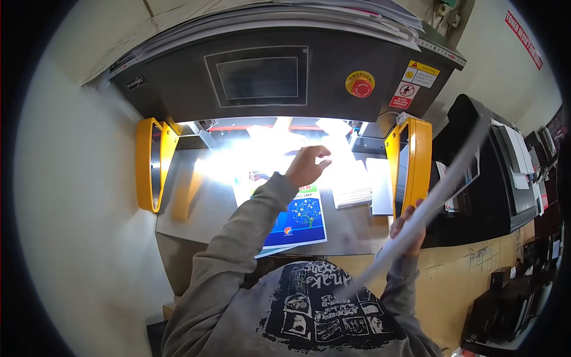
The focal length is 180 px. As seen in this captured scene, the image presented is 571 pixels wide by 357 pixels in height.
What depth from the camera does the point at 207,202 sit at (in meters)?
0.631

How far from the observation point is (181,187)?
0.624 meters

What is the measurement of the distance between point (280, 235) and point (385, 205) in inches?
12.92

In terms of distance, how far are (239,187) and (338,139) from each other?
0.359 metres

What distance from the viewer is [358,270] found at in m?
1.211

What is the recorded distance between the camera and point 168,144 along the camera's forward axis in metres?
0.491

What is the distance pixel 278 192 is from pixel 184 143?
460 mm

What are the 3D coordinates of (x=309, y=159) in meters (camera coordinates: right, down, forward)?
(0.034, -0.043, 0.398)

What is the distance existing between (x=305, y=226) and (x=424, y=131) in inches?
15.94

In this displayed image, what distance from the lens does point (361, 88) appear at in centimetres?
29.0

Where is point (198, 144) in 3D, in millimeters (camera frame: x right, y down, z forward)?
(-346, -126, 594)

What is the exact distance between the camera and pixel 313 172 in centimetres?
39.5

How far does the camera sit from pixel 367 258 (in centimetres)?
138.0

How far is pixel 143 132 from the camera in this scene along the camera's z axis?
0.385 m

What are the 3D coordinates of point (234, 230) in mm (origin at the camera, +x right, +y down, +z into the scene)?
(-112, 97, 329)

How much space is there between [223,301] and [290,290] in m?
0.117

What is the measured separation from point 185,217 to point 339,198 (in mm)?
562

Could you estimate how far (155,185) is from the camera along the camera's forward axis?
22.37 inches
